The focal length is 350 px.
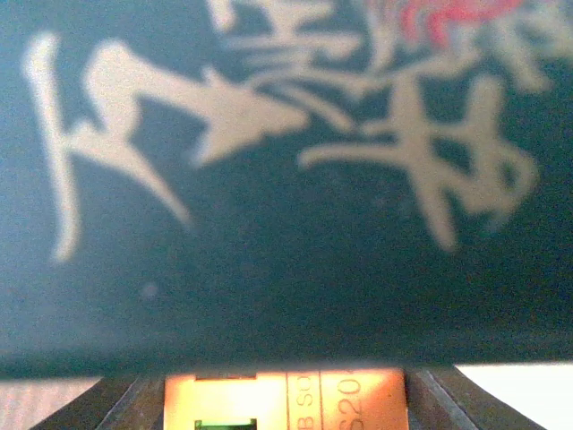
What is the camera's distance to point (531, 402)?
0.334 ft

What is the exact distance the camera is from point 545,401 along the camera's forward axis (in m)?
0.101
